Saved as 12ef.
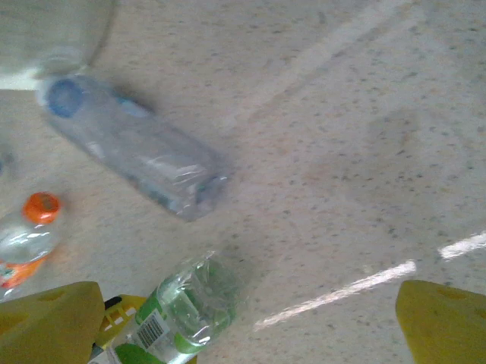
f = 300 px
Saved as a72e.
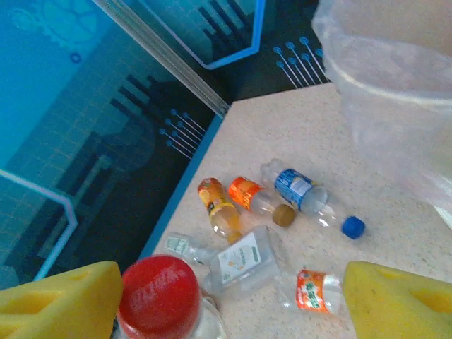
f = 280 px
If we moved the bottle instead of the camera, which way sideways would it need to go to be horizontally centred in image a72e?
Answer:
left
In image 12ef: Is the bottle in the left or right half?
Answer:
left
